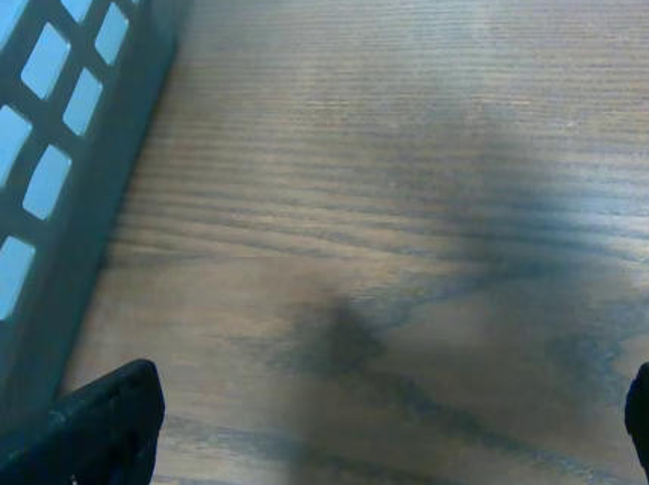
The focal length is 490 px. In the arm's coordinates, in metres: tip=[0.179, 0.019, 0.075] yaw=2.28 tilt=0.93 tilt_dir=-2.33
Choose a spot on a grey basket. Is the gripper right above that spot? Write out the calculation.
Grey basket: at (40, 46)
Spot straight below the gripper: (418, 420)
Error right in the image ≈ -0.118 m
Error up in the image ≈ 0.111 m
Image right, in the arm's axes = (cos(yaw), sin(yaw)) = (cos(2.28), sin(2.28)) = (-0.651, 0.759)
Image up, in the arm's axes = (-sin(yaw), cos(yaw)) = (-0.759, -0.651)
Move = error right * image right + error up * image up = -0.118 * (-0.651, 0.759) + 0.111 * (-0.759, -0.651) = (-0.007, -0.162) m
Target = tip + move = (0.179, 0.019) + (-0.007, -0.162) = (0.172, -0.143) m
Distance to move = sqrt((-0.007)^2 + (-0.162)^2) = 0.162 m
Lined up (within 0.02 m)? 0.162 >= 0.02, so no
